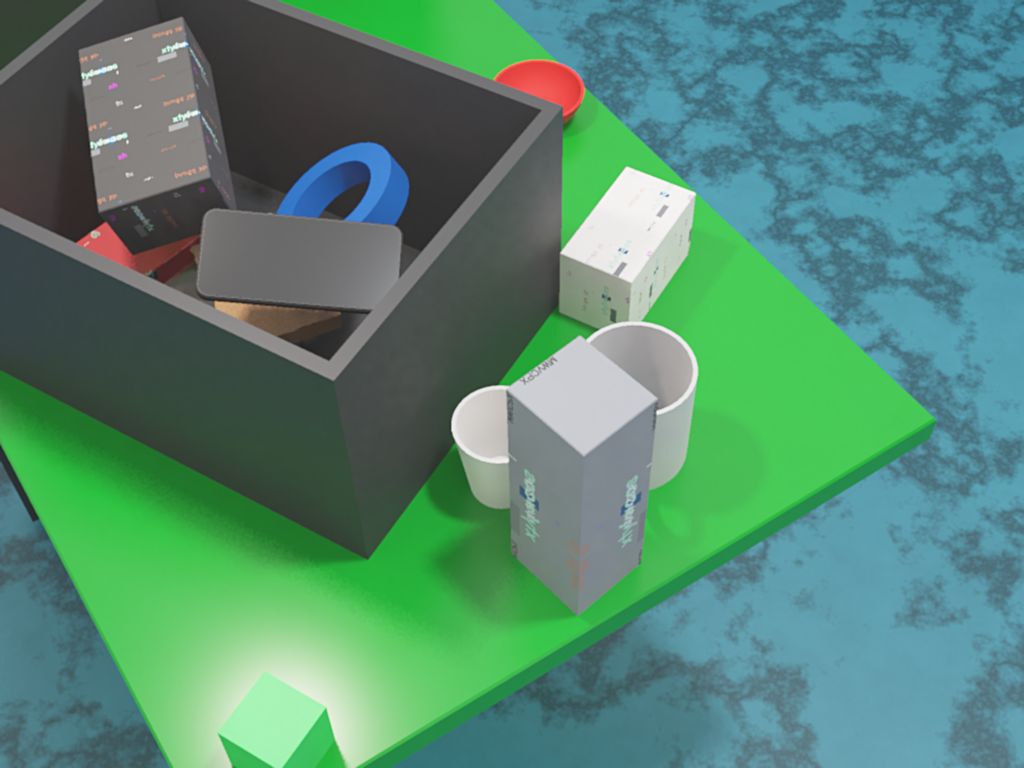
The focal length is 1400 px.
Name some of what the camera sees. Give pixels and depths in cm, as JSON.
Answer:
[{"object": "box", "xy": [579, 472], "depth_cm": 88.5}]

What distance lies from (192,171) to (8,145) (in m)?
0.183

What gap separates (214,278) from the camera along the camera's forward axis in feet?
3.285

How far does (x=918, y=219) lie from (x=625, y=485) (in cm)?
137.7

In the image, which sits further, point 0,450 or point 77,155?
point 0,450

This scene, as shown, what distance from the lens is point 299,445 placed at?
0.980 metres

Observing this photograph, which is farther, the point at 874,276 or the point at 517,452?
the point at 874,276

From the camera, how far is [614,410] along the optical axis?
0.887 m

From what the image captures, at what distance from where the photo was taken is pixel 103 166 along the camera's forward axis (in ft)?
3.428

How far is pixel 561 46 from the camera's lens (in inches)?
95.87

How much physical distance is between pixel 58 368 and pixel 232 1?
12.96 inches

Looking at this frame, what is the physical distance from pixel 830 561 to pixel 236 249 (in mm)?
1039

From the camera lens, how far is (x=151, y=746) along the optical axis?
1651mm

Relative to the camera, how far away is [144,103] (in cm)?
106.5

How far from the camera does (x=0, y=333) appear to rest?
3.683 ft

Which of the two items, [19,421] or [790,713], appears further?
[790,713]

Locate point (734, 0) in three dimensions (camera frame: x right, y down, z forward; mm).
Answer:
(399, -687, 2506)

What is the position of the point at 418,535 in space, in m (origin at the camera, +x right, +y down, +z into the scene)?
(-0.072, 0.116, 1.073)
